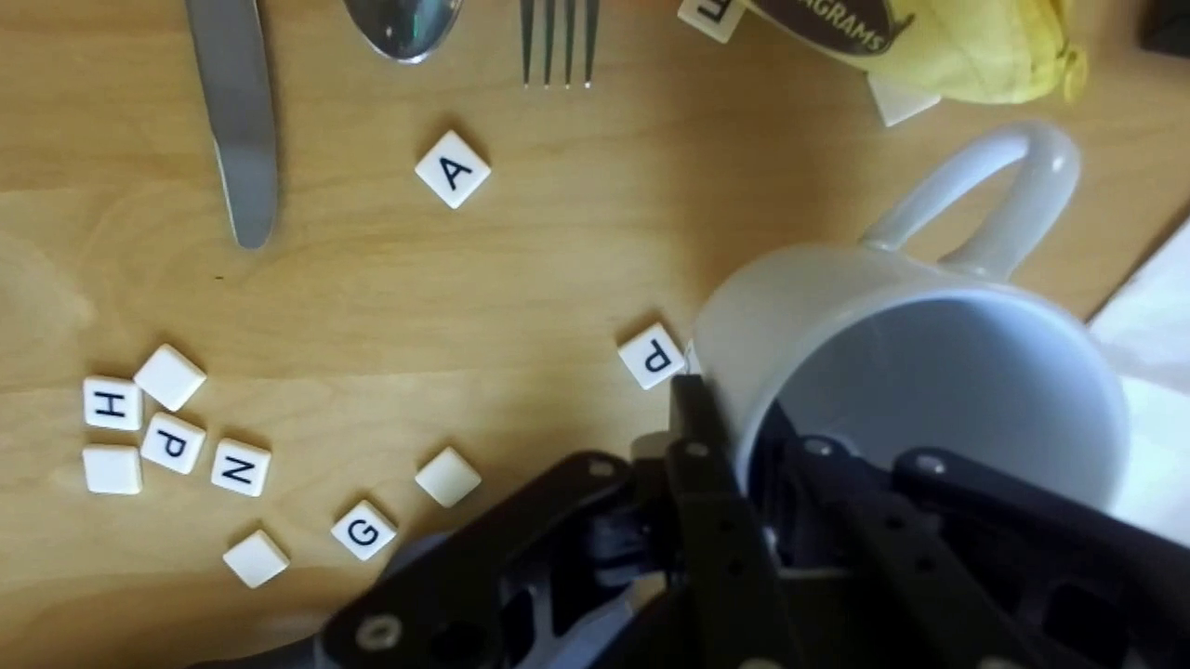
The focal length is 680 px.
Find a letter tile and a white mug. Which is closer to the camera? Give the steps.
Letter tile: at (650, 357), depth ≈ 24.6 cm
White mug: at (939, 380), depth ≈ 19.1 cm
Depths: 19.1 < 24.6
Closer: white mug
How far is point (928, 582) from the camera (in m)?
0.085
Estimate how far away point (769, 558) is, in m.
0.091
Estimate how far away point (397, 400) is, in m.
0.254
